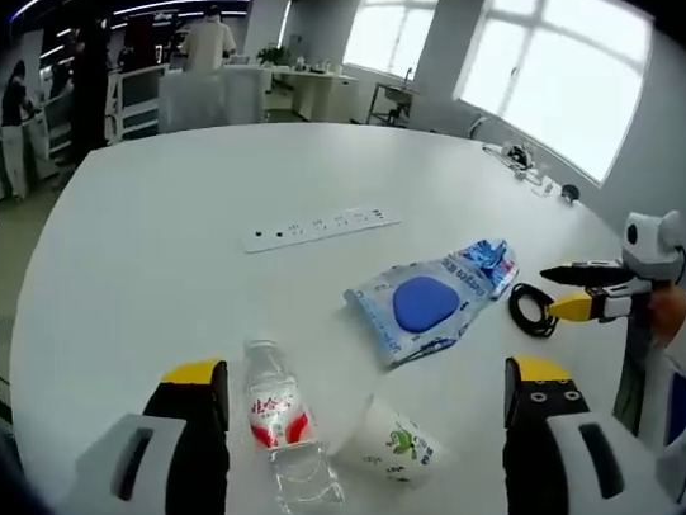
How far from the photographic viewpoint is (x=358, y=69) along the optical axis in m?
3.324

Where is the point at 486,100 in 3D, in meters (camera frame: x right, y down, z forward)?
(1.383, -1.544, 2.025)

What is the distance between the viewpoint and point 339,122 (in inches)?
124.23

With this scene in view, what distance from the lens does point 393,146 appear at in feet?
2.789

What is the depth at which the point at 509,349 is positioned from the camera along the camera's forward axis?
0.315m

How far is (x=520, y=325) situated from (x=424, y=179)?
47.4 cm

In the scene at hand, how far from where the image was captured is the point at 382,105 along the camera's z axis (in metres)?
2.928

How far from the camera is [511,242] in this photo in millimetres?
538

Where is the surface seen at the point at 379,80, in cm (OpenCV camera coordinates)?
(45.7, -242.0, 306.7)

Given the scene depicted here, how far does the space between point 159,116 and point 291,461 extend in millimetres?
1066

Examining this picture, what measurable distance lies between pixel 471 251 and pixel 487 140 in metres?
2.292

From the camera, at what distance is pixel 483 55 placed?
6.003 ft

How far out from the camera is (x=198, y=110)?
0.790m

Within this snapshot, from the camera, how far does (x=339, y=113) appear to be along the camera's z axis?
120.81 inches

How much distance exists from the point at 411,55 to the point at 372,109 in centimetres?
94.2

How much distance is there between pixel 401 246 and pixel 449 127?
145.6 cm

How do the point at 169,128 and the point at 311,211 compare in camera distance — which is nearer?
the point at 311,211

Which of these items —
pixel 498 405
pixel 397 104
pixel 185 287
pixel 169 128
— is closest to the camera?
pixel 498 405

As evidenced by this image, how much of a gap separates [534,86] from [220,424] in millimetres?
2757

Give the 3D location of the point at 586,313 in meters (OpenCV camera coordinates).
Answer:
(0.239, 0.060, 0.179)

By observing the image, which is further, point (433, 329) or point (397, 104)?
point (397, 104)

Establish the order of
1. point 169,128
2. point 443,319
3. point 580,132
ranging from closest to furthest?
point 443,319
point 169,128
point 580,132

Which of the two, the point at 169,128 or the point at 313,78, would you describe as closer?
the point at 169,128
